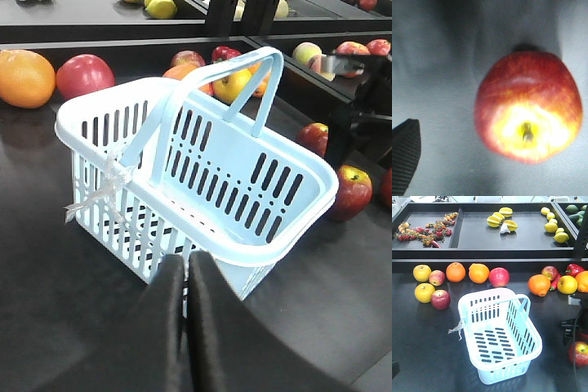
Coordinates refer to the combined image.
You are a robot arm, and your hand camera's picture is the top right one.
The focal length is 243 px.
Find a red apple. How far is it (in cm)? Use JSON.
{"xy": [528, 107], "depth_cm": 14.5}
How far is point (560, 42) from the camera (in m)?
0.214
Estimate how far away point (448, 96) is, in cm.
23.8
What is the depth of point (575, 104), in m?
0.151
